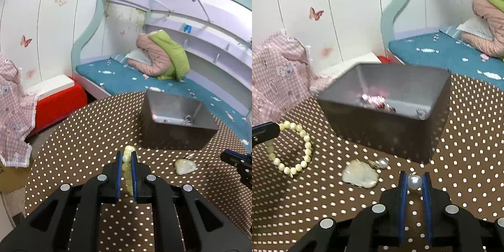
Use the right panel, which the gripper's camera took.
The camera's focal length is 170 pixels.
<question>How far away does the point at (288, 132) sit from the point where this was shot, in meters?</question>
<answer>Close to 0.29 meters.</answer>
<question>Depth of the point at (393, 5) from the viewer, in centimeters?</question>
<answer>I'd estimate 113 centimeters.</answer>
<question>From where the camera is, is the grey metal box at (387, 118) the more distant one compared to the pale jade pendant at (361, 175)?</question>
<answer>No.</answer>
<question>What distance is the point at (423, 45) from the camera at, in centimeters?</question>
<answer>Close to 116 centimeters.</answer>
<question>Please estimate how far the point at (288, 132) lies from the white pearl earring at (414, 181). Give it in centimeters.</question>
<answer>About 26 centimeters.</answer>
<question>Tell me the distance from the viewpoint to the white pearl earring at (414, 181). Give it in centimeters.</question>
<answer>Roughly 12 centimeters.</answer>
